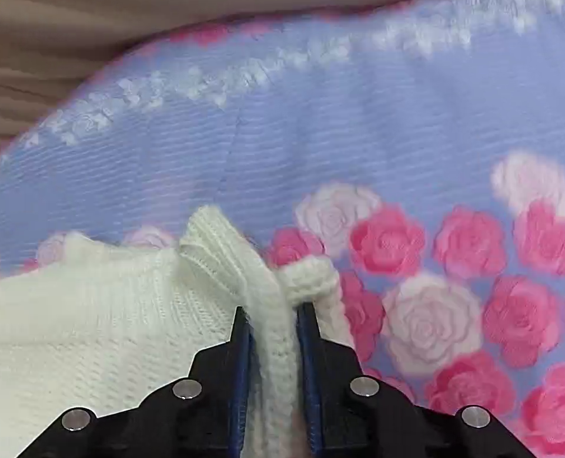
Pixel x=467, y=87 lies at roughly 199 millimetres from the camera.
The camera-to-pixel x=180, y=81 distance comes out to 315 millimetres.
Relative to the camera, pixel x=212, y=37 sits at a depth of 324 millimetres.
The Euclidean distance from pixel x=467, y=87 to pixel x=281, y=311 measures 187 millimetres.
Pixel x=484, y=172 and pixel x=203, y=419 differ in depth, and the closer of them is pixel x=203, y=419.
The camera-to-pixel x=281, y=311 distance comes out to 115 millimetres.
